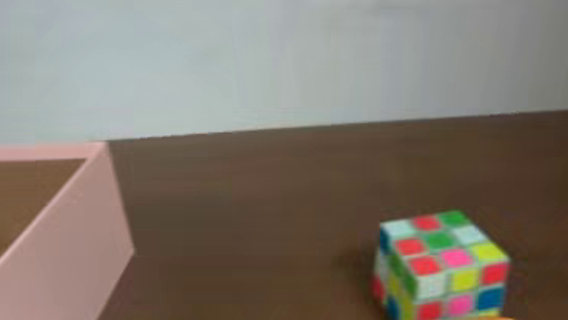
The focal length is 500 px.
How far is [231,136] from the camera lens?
62.3 cm

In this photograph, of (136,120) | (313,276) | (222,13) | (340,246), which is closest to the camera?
(313,276)

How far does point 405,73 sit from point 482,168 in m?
0.151

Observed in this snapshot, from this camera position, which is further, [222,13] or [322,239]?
[222,13]

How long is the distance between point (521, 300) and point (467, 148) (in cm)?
23.8

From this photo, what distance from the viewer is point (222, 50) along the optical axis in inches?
22.99

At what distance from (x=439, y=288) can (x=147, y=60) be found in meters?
0.432

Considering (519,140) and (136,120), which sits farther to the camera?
(136,120)

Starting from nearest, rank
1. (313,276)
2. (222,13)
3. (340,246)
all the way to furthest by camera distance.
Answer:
(313,276) < (340,246) < (222,13)

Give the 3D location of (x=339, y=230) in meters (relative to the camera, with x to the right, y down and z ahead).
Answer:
(0.046, 0.060, 0.433)

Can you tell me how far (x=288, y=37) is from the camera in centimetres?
58.1

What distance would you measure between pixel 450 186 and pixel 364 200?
0.276ft

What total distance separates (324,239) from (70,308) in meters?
0.209

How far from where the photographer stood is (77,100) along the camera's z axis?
60.7 cm

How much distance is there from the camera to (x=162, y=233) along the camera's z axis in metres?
0.439

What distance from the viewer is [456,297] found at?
299mm

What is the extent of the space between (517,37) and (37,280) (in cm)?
55.0

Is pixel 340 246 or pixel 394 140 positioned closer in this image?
pixel 340 246

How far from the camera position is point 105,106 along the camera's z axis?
0.611 m

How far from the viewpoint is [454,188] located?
48.4 cm

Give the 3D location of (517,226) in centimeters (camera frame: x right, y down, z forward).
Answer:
(18.8, 5.5, 42.4)

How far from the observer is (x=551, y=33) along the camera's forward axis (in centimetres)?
58.9

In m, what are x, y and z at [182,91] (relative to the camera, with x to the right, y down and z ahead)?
(-0.125, -0.083, 0.606)
